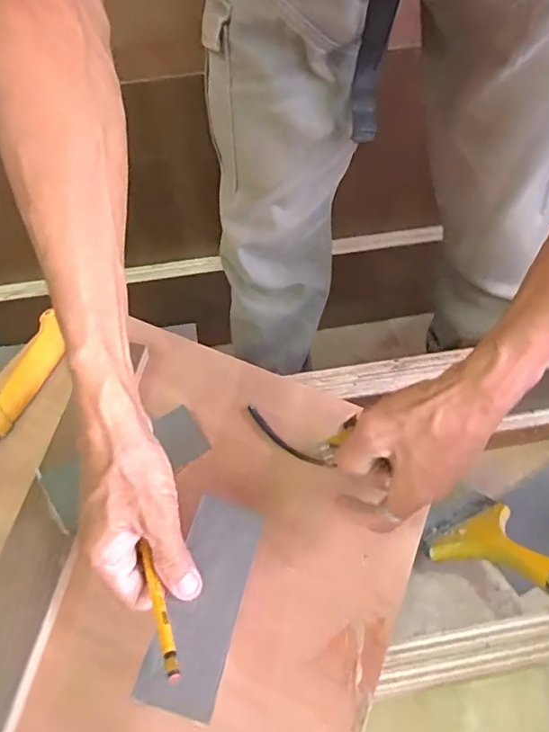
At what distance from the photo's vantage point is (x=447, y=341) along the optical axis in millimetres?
708

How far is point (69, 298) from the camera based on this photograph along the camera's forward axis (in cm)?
31.3

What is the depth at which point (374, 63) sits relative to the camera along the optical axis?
17.44 inches

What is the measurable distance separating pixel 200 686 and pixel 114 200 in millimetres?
301

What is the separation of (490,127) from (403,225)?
24.70 inches

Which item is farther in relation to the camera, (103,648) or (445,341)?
(445,341)

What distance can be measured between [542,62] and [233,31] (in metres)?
0.246

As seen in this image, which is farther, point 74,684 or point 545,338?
point 74,684

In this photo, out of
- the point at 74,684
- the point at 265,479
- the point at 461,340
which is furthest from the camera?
the point at 461,340

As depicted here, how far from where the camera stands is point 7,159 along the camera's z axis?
1.004 ft

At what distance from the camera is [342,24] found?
1.337ft

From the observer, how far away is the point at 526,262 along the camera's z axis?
0.506 meters

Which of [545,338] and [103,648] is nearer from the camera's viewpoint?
[545,338]

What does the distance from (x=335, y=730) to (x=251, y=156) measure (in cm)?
46.9

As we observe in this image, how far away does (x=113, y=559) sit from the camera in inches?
12.56

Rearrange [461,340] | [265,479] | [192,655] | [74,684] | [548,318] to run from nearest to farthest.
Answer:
[548,318] → [192,655] → [74,684] → [265,479] → [461,340]

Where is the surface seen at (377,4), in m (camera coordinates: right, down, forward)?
(0.078, -0.274, 0.393)

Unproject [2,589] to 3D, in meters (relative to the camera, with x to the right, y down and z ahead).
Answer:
(-0.190, 0.156, 0.367)

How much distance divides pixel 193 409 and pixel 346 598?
0.663ft

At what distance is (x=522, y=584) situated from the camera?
0.560 meters

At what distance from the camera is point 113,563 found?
31.9 cm

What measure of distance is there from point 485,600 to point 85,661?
1.295 feet

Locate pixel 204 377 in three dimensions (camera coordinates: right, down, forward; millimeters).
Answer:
(-67, 11, 501)
